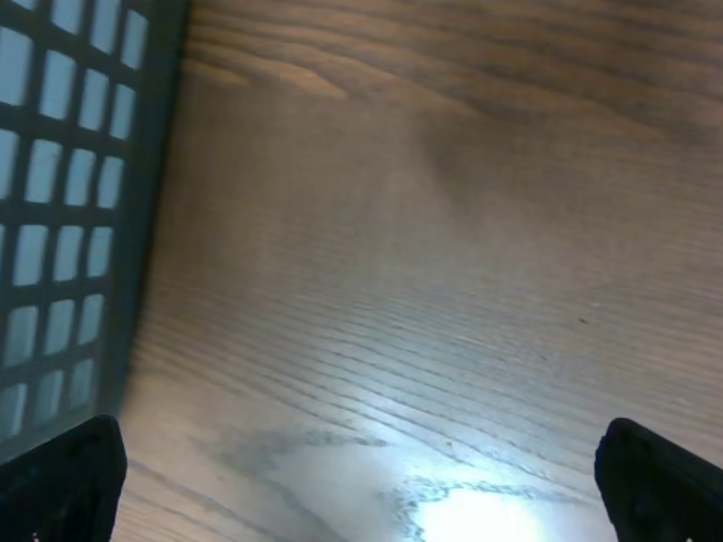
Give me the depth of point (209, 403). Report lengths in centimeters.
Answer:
30.4 cm
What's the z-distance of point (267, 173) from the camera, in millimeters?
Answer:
287 mm
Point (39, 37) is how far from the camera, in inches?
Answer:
7.5 in
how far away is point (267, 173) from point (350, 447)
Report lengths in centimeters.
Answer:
16.4 cm
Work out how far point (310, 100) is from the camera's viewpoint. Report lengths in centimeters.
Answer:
27.8 cm
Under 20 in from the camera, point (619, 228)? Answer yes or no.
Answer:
yes
